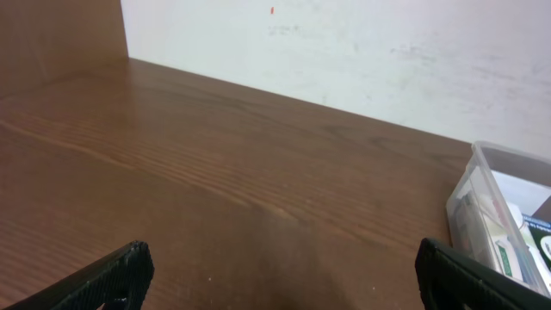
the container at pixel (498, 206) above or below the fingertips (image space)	above
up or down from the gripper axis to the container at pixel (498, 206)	down
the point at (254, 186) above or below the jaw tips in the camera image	above
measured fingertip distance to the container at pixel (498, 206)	10.1 in
